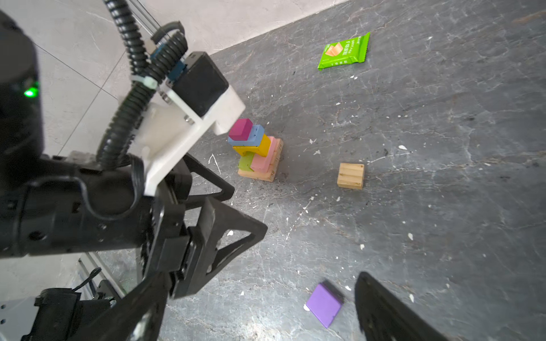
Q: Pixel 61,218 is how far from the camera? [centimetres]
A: 11.0
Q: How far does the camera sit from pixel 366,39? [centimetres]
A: 33.0
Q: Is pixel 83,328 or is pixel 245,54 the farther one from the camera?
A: pixel 245,54
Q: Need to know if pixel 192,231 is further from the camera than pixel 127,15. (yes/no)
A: Yes
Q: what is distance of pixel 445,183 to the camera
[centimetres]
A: 21.1
